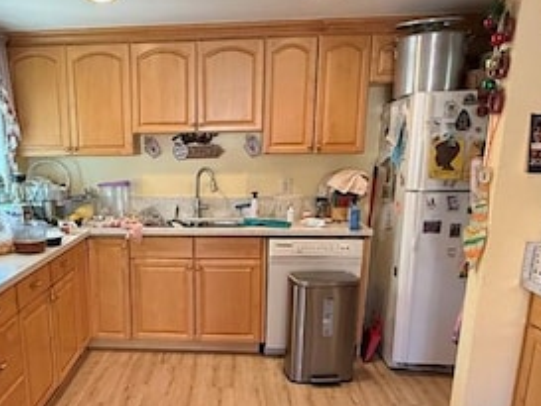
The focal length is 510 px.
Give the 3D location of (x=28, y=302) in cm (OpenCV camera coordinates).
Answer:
(-121, 49, 235)

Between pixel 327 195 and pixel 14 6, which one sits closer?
pixel 14 6

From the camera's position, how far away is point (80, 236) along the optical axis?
10.6ft

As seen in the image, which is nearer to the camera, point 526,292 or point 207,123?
point 526,292

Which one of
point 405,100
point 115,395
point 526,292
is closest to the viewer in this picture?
point 526,292

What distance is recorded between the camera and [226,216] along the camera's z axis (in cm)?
401

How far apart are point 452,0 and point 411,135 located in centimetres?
76

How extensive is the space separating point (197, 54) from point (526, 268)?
242cm

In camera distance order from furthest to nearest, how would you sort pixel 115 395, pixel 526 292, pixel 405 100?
1. pixel 405 100
2. pixel 115 395
3. pixel 526 292

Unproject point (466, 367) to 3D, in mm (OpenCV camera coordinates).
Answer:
(850, 756, 2428)

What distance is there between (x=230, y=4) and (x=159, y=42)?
722mm

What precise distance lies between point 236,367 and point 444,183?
5.68 feet

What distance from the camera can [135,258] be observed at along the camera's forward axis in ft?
11.4

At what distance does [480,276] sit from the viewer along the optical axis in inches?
93.4

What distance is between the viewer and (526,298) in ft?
7.82

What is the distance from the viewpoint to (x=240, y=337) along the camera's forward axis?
11.8 feet

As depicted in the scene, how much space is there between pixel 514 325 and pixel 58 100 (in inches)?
123

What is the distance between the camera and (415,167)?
3.32 m

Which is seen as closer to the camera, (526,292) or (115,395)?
(526,292)

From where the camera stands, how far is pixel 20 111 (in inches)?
142

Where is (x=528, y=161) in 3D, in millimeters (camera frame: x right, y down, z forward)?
(966, -135, 2277)

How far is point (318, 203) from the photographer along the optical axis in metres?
3.98

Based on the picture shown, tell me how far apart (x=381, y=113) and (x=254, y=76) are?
0.95 meters
